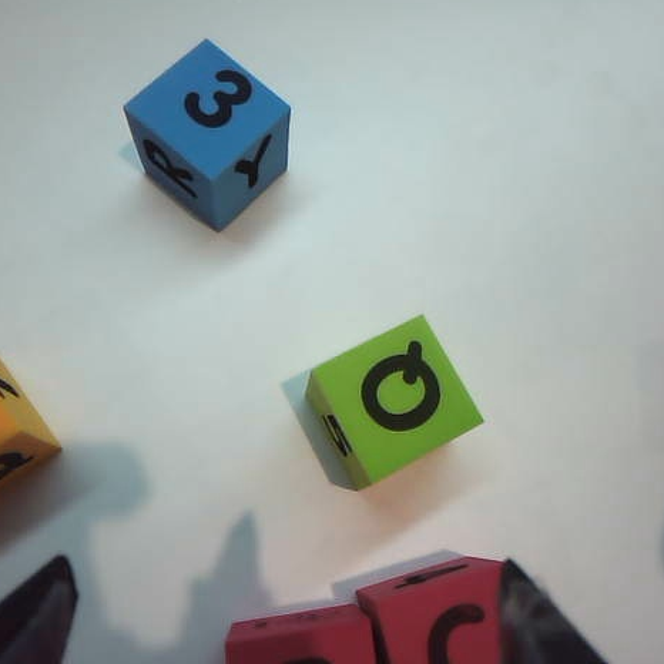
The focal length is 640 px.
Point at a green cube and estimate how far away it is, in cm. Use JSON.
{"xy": [389, 399], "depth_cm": 25.0}
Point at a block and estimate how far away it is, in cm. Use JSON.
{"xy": [210, 128], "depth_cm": 27.5}
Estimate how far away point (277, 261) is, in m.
0.32
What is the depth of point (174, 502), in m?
0.28
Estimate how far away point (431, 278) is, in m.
0.32
